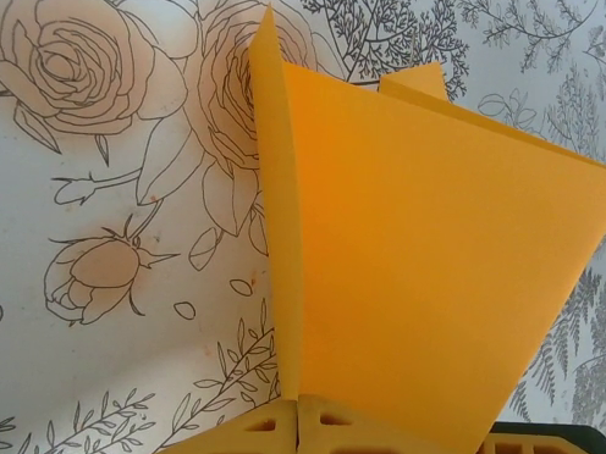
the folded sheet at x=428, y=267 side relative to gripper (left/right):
Right.
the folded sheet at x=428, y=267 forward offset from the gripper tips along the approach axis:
2.0 cm.
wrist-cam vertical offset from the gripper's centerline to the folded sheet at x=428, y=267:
Up 2.4 cm.
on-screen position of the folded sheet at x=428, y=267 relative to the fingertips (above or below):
Above.
